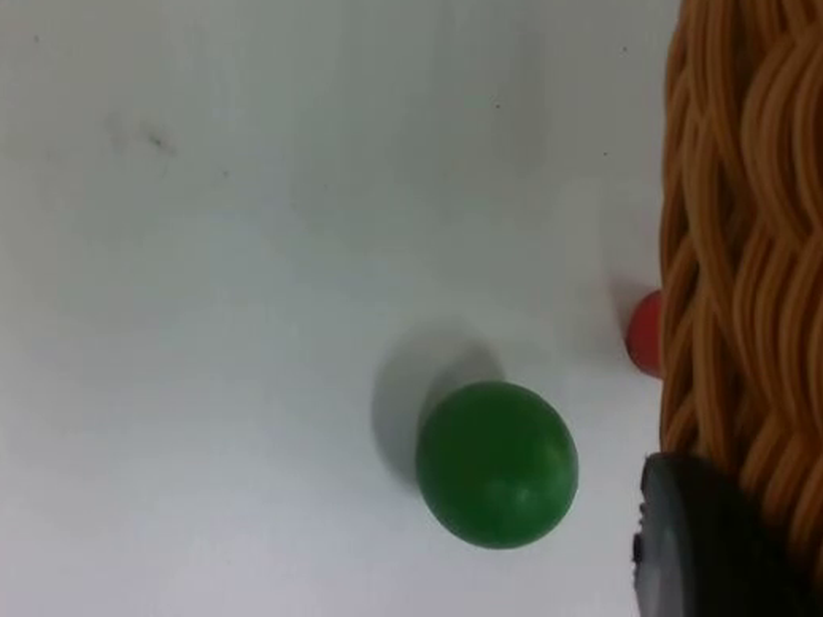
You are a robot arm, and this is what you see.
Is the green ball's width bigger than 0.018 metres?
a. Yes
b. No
a.
